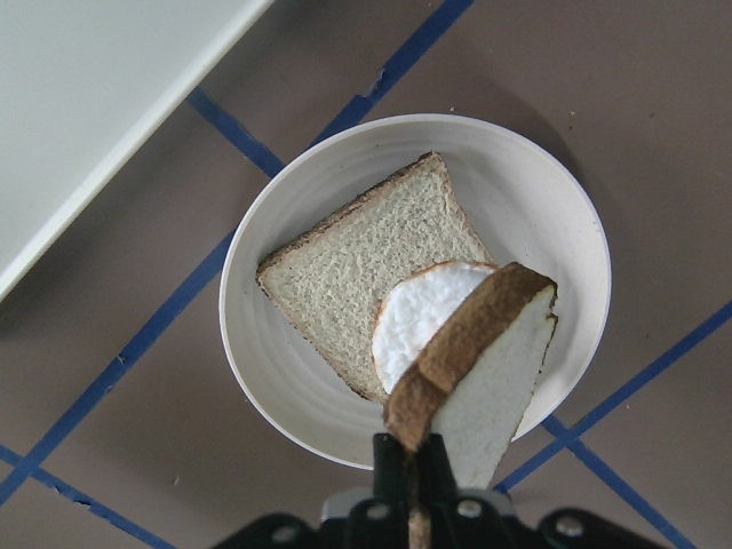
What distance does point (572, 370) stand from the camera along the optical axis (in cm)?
29.0

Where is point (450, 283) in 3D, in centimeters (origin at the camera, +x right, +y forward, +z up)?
(4.0, 26.2, -0.4)

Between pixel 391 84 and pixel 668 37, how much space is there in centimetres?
13.4

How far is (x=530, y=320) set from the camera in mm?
174

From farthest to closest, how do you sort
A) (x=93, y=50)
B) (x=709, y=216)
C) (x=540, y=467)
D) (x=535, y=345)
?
1. (x=540, y=467)
2. (x=709, y=216)
3. (x=93, y=50)
4. (x=535, y=345)

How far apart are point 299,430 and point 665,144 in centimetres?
24.4

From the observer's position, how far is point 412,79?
0.251 meters

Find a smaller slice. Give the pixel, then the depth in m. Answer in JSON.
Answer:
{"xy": [366, 276], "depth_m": 0.266}

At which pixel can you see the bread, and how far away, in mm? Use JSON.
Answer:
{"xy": [493, 365], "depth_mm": 164}

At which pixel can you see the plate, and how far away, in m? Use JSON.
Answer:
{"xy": [548, 217], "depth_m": 0.266}

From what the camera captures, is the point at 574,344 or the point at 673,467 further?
the point at 673,467

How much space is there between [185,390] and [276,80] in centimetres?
17.9

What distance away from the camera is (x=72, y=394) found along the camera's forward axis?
302 mm

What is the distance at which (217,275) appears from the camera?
28.2cm

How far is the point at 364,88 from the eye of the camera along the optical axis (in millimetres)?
251

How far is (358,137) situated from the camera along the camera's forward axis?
0.233 metres

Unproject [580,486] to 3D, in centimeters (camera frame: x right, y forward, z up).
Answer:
(14.2, 35.6, -14.2)

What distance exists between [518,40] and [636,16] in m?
0.057

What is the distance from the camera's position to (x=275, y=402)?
0.288 m

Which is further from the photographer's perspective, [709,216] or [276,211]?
[709,216]
